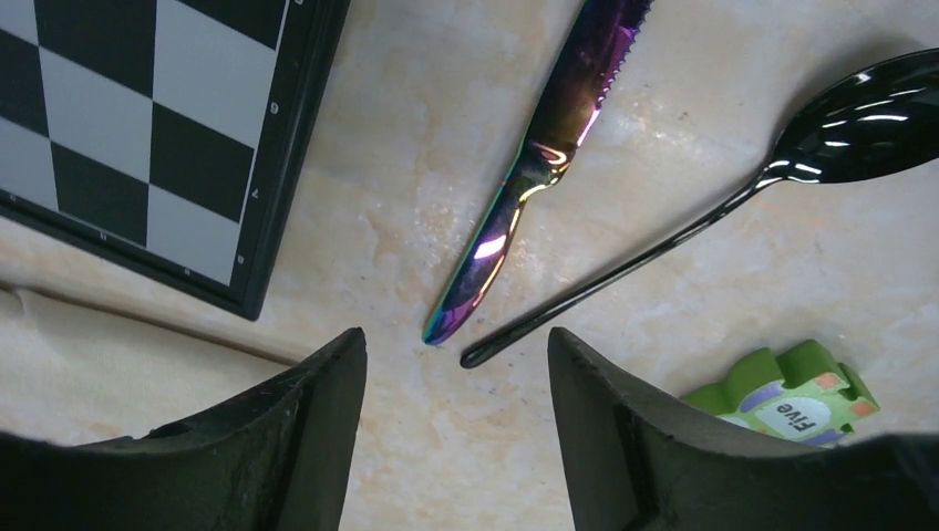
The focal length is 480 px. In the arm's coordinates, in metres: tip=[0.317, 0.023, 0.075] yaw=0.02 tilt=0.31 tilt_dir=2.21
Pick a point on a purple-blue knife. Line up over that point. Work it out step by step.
Purple-blue knife: pixel (605, 30)
Spot straight below the gripper: (485, 240)
Error right in the image ≈ 0.035 m
Error up in the image ≈ 0.079 m
Image right, in the arm's axes = (cos(yaw), sin(yaw)) = (cos(0.02), sin(0.02)) = (1.000, 0.020)
Image up, in the arm's axes = (-sin(yaw), cos(yaw)) = (-0.020, 1.000)
Move = error right · image right + error up · image up = 0.035 · (1.000, 0.020) + 0.079 · (-0.020, 1.000) = (0.033, 0.080) m
New position = tip + move = (0.317, 0.023) + (0.033, 0.080) = (0.350, 0.103) m
Distance to move = √(0.033² + 0.080²) = 0.087 m
Lined up before moving (within 0.02 m)? 0.087 ≥ 0.02, so no
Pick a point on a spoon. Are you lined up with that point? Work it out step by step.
Spoon: pixel (862, 135)
Spot straight below the gripper: (485, 240)
Error right in the image ≈ 0.112 m
Error up in the image ≈ 0.056 m
Image right, in the arm's axes = (cos(yaw), sin(yaw)) = (cos(0.02), sin(0.02)) = (1.000, 0.020)
Image up, in the arm's axes = (-sin(yaw), cos(yaw)) = (-0.020, 1.000)
Move = error right · image right + error up · image up = 0.112 · (1.000, 0.020) + 0.056 · (-0.020, 1.000) = (0.111, 0.058) m
New position = tip + move = (0.317, 0.023) + (0.111, 0.058) = (0.428, 0.081) m
Distance to move = √(0.111² + 0.058²) = 0.125 m
Lined up (within 0.02 m)? 0.125 ≥ 0.02, so no
